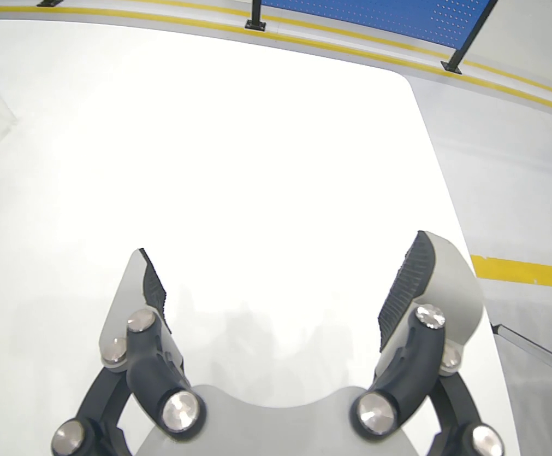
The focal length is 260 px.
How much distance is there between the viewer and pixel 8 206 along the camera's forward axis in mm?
226

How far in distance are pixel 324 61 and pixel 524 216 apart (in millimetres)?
1433

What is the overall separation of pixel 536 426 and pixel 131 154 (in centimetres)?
135.0

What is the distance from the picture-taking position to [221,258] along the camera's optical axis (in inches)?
8.65

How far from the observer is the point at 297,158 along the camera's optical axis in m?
0.287

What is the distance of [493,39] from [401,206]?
258.6cm

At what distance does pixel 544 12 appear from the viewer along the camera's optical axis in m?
1.518

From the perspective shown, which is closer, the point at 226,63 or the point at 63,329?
the point at 63,329

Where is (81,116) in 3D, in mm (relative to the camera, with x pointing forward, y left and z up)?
(291, 219, 125)

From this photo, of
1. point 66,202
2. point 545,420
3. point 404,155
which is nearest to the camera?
point 66,202

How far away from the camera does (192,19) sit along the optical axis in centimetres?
143.5

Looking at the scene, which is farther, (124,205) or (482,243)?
(482,243)

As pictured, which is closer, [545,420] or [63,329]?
[63,329]

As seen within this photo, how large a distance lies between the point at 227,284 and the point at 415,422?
15.8cm

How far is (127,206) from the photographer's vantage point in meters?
0.238

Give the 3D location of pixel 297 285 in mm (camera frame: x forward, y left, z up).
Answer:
(214, -16, -44)

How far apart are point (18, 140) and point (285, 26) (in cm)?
184.7

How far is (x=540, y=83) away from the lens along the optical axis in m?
1.910

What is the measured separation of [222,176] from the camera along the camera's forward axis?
0.265 m

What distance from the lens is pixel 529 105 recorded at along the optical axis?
1759mm

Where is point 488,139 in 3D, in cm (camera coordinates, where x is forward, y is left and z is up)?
(148.6, -131.0, 54.7)

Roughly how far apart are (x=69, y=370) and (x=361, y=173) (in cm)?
29.2

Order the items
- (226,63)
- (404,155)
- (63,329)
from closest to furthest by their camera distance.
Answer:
1. (63,329)
2. (404,155)
3. (226,63)
